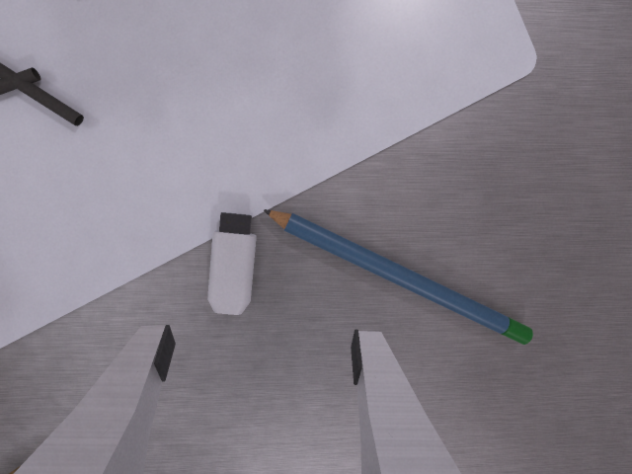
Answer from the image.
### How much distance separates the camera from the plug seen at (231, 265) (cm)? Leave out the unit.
18.3

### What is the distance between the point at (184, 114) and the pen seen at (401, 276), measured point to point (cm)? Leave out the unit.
12.7

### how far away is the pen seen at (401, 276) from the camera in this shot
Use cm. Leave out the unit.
18.9

